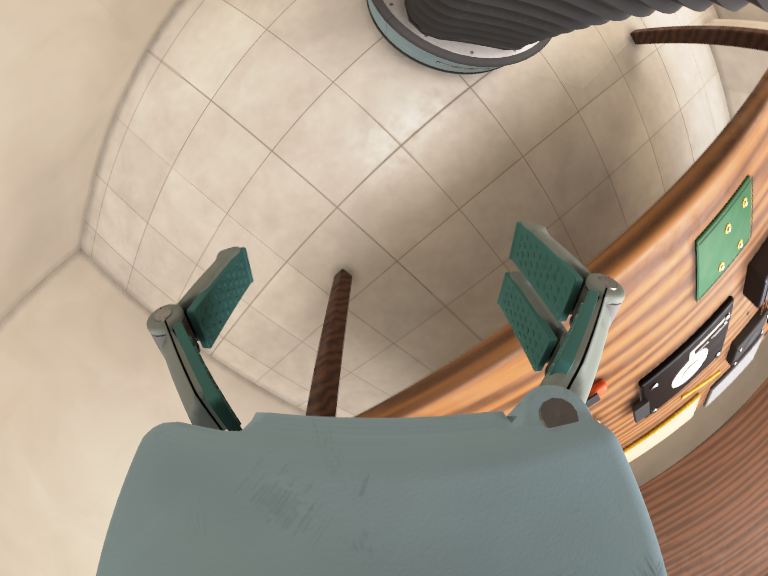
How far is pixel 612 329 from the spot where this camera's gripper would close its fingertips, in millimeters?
354

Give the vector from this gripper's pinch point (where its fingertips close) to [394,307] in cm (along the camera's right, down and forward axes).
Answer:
(4.6, 9.2, 109.0)

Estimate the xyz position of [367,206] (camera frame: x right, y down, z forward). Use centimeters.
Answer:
(-5.6, -27.7, 97.6)

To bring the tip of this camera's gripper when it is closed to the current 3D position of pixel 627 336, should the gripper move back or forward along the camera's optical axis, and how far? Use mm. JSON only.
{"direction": "forward", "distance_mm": 184}

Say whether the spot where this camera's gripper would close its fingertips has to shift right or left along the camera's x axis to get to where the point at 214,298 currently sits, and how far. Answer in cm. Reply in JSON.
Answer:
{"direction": "left", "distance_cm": 6.1}

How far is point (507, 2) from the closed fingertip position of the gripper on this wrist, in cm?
45.7

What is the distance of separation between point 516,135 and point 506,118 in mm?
69

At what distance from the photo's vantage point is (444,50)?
51.1cm

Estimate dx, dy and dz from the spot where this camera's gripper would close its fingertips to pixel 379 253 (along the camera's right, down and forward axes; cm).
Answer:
(-1.4, -11.5, 94.9)

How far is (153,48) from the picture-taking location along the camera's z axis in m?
0.57

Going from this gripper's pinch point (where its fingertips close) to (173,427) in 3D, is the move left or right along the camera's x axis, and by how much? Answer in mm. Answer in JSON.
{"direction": "left", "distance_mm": 31}

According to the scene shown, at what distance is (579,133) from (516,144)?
27.5 centimetres

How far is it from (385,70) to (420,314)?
0.94m

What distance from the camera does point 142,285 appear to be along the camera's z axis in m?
1.13

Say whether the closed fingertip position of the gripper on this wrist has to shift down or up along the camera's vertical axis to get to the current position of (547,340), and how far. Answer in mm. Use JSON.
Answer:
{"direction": "down", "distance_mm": 31}

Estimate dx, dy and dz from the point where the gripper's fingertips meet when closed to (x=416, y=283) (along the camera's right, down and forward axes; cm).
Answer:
(13.0, -0.6, 102.5)

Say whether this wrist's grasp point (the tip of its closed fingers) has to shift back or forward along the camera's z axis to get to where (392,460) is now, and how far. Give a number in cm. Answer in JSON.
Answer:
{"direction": "back", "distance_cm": 9.6}

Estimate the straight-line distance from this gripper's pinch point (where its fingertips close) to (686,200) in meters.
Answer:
0.39

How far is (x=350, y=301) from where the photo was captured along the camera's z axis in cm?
119.8

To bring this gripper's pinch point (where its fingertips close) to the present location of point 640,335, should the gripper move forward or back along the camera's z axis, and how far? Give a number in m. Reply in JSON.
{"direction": "forward", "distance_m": 0.186}
